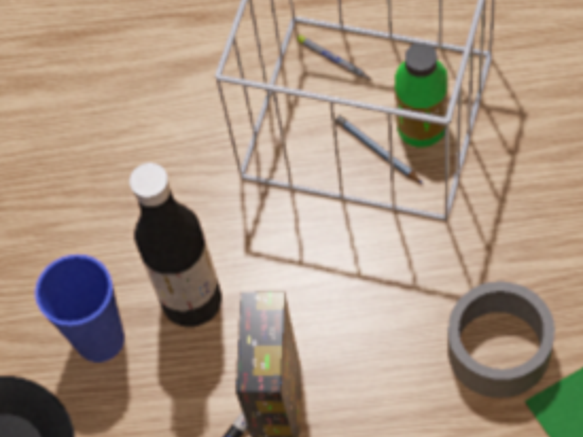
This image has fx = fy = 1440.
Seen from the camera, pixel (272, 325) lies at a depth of 1.17 m.
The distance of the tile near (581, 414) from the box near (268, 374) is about 0.31 m.
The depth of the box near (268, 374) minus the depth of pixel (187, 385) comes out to -0.18 m.
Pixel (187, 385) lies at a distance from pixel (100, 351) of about 0.09 m.
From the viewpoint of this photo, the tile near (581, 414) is 1.28 m away.
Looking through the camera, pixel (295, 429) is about 1.27 m away.
